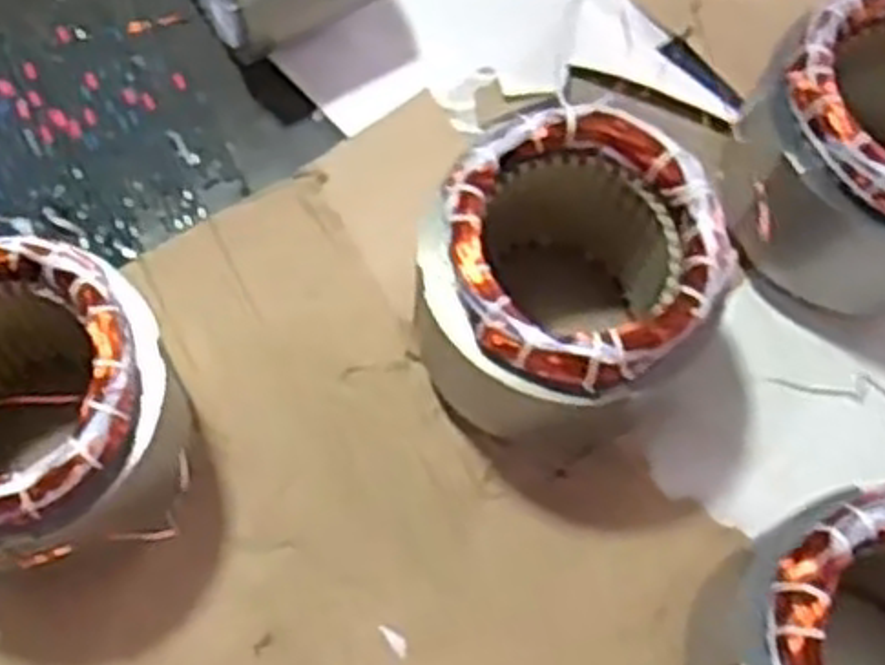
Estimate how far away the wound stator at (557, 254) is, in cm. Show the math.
Edge pixels: (572, 104), (572, 447)
True size ≈ 18.8 cm
Size in pixels = 447 − 104 = 343 px
Focal length ≈ 1170 px
Depth = focal length × true size / size in pixels = 1170 × 18.8 / 343 = 64.1 cm
